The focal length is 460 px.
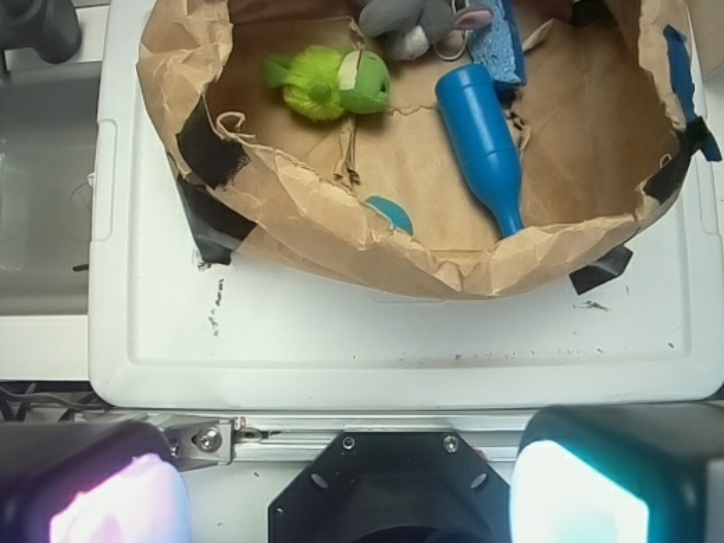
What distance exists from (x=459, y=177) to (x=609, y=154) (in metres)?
0.092

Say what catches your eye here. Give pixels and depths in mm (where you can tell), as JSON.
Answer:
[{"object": "white lid", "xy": [395, 343], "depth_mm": 275}, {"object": "grey sink", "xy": [9, 211]}, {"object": "blue sponge", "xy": [496, 34], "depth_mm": 272}]

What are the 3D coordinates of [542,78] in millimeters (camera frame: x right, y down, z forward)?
(114, -122, 293)

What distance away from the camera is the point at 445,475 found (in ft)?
0.811

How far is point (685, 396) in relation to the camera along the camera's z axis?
278 mm

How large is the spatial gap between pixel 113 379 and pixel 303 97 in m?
0.204

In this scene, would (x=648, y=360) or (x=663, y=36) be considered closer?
(x=663, y=36)

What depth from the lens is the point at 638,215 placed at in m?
0.171

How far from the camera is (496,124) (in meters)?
0.259

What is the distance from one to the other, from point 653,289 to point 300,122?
0.243 metres

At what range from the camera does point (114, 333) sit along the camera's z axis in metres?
0.270

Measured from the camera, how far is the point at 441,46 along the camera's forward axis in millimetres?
296

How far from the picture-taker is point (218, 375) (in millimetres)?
269

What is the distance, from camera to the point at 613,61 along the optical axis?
28.5 cm

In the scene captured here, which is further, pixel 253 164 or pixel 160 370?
pixel 160 370

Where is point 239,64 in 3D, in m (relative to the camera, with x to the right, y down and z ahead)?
(-0.078, -0.134, 0.291)

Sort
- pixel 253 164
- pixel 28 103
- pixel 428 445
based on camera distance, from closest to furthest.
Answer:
pixel 253 164 → pixel 428 445 → pixel 28 103

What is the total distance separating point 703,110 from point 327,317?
0.941 ft
